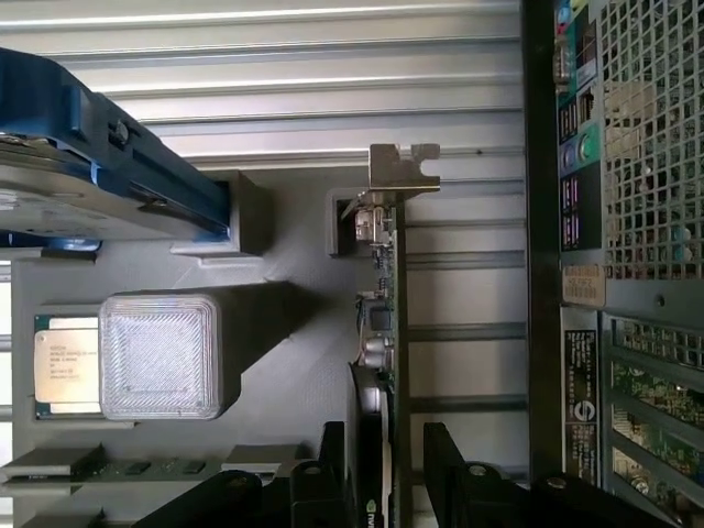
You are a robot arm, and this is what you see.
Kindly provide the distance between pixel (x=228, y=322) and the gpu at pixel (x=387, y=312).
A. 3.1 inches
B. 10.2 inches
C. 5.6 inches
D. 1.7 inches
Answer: A
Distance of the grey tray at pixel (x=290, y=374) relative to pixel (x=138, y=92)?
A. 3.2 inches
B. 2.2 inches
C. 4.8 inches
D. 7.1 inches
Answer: D
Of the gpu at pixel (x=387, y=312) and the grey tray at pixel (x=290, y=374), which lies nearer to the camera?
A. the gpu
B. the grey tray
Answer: A
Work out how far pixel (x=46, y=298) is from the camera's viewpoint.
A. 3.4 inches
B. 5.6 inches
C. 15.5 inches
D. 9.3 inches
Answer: D
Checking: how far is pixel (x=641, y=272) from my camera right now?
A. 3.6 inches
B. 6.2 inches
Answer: B
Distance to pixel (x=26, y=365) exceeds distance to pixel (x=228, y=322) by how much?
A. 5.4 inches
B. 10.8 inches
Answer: A
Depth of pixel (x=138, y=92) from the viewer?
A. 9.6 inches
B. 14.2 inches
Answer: A
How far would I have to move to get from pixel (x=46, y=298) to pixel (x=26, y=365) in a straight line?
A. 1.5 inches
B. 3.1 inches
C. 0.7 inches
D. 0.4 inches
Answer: A
